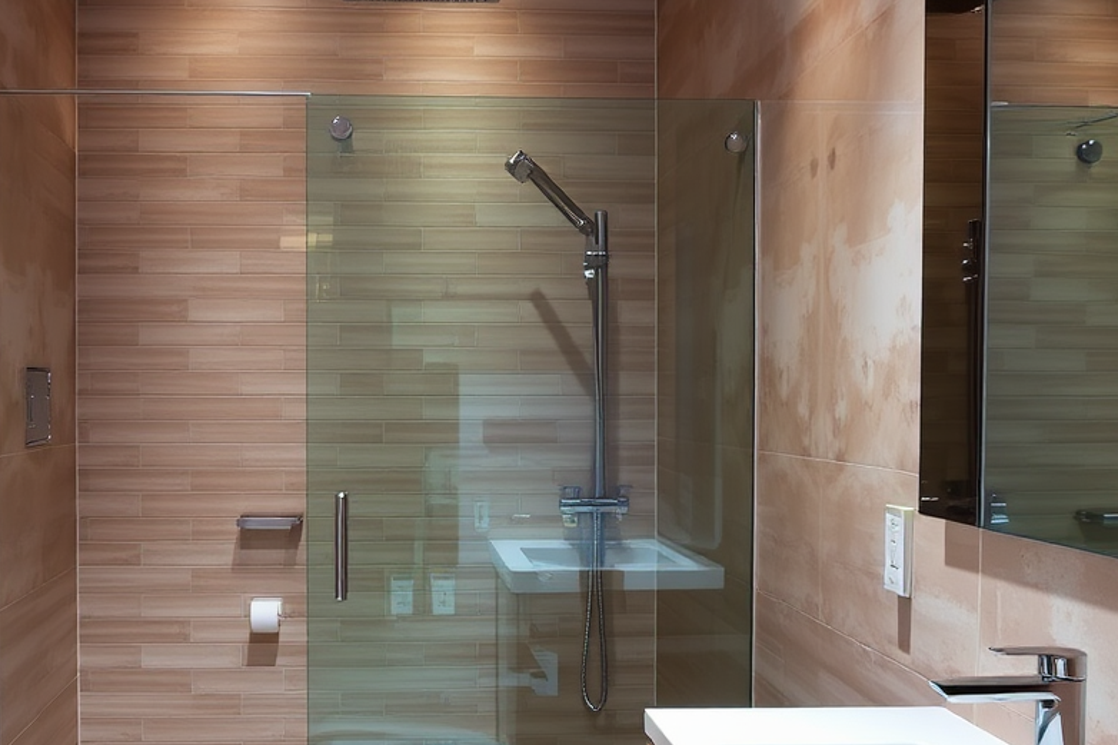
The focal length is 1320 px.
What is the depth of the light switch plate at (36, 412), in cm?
332.4
